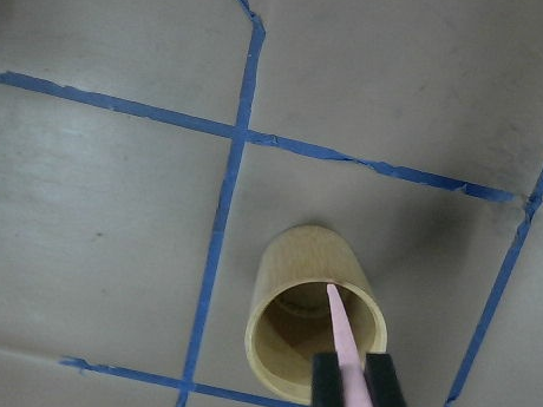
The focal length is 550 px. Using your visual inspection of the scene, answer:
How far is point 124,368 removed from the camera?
502 mm

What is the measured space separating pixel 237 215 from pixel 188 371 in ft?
0.52

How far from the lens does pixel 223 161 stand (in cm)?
42.4

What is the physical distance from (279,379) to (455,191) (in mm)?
209

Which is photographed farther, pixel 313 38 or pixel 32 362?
pixel 32 362

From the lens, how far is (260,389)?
1.643 feet

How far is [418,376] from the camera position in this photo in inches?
19.07

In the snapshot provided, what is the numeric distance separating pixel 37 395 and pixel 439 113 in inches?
17.05

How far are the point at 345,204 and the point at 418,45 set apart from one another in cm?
13.3

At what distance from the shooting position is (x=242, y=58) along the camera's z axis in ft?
1.30

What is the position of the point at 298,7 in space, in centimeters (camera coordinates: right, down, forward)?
(1.9, -13.8, 37.9)

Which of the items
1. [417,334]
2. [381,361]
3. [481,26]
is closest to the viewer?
[381,361]

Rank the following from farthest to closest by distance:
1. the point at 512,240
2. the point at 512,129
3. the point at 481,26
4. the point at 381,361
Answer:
the point at 512,240, the point at 512,129, the point at 481,26, the point at 381,361

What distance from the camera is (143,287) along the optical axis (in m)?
0.47

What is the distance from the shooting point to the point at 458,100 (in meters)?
0.39

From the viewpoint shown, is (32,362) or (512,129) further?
(32,362)

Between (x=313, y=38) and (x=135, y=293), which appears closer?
(x=313, y=38)

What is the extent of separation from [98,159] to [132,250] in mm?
80

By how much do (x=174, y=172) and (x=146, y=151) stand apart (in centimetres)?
2.6

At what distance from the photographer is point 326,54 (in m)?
0.39

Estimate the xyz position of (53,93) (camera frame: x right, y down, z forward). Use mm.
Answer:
(-161, -81, 415)

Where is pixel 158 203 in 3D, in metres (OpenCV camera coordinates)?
(-0.089, 0.000, 0.441)

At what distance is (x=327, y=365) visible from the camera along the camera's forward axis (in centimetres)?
15.0
